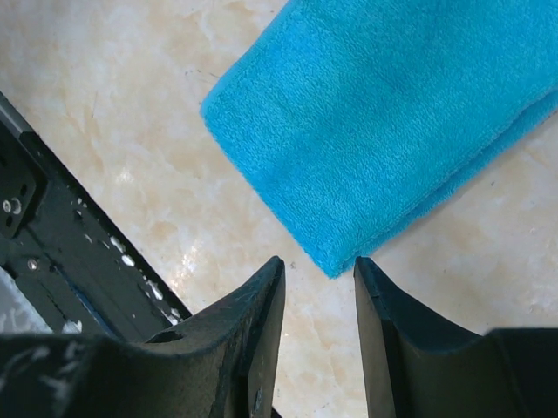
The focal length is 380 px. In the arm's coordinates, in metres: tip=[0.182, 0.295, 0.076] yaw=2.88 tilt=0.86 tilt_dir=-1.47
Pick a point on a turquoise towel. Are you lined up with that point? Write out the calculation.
Turquoise towel: at (381, 93)
Where the gripper would land if lowered vertically: (358, 244)
Gap right in the image ≈ 0.012 m
Gap up in the image ≈ 0.074 m
Image right, in the arm's axes = (cos(yaw), sin(yaw)) = (cos(2.88), sin(2.88)) = (-0.966, 0.259)
Image up, in the arm's axes = (-sin(yaw), cos(yaw)) = (-0.259, -0.966)
Move = gap right · image right + gap up · image up = 0.012 · (-0.966, 0.259) + 0.074 · (-0.259, -0.966) = (-0.031, -0.068) m
New position = tip + move = (0.182, 0.295) + (-0.031, -0.068) = (0.151, 0.227) m
Distance to move = √((-0.031)² + (-0.068)²) = 0.075 m
Lined up (within 0.02 m)? 0.075 ≥ 0.02, so no
